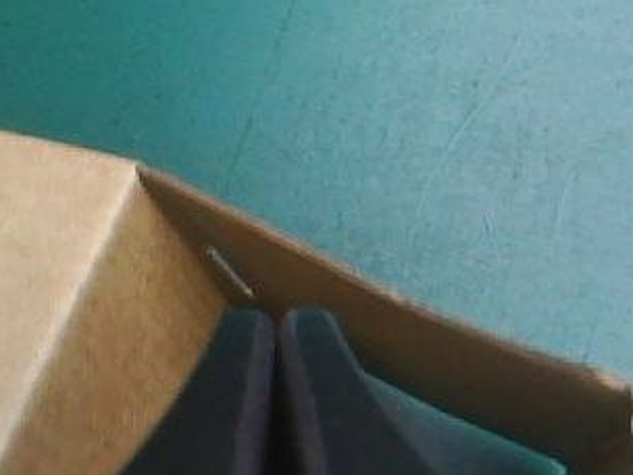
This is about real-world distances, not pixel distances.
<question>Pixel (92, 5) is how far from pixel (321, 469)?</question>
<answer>Approx. 0.366m.</answer>
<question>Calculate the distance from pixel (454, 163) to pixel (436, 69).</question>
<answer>Approx. 0.038m.</answer>
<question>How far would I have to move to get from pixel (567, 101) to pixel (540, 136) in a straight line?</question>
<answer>Approx. 0.017m.</answer>
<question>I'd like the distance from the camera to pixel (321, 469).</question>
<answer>Approx. 0.087m.</answer>
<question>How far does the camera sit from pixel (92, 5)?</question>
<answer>Approx. 0.421m.</answer>
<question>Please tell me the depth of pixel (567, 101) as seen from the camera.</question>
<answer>Approx. 0.385m.</answer>
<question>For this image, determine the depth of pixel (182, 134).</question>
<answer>Approx. 0.406m.</answer>
